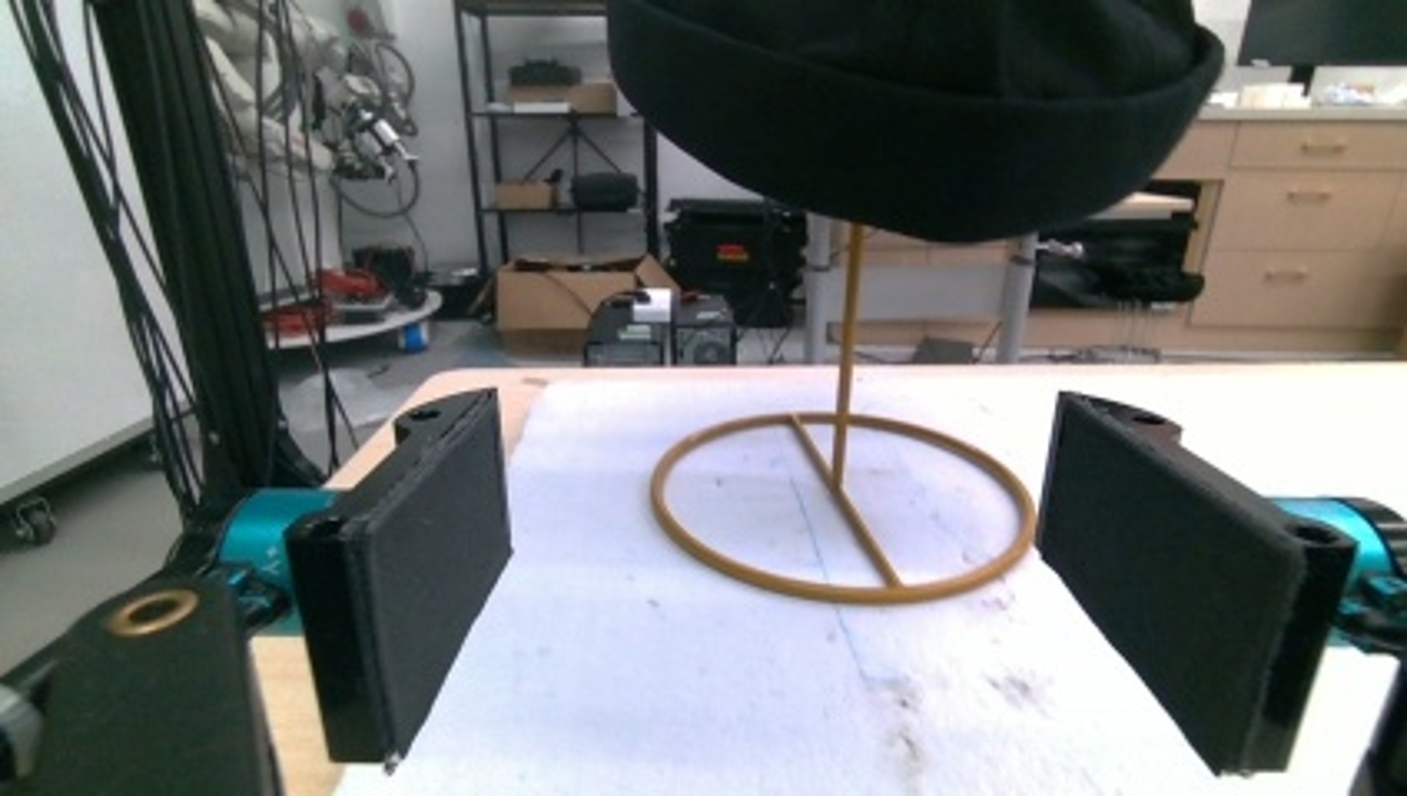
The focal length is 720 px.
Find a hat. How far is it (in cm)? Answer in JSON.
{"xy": [910, 101], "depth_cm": 16.1}
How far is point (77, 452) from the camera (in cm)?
164.7
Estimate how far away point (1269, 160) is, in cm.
243.4
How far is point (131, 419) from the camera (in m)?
1.824
